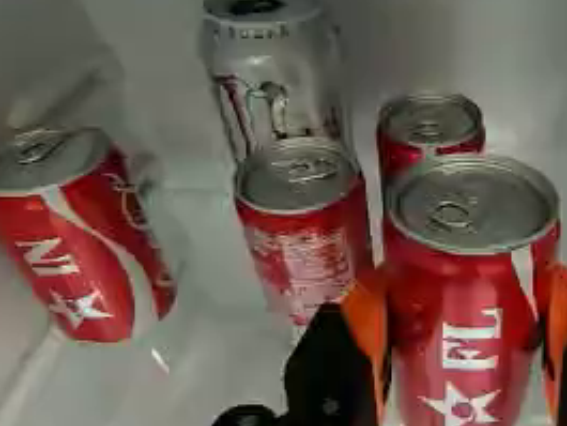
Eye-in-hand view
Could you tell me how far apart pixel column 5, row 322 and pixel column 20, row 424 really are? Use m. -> Approximately 0.051 m
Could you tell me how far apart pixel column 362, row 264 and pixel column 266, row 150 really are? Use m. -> Approximately 0.069 m
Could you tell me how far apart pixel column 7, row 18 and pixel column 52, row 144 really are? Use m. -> Approximately 0.076 m
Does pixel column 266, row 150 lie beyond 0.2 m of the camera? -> Yes
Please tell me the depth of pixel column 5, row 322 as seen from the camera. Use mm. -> Approximately 307 mm
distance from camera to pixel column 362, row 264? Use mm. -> Approximately 247 mm
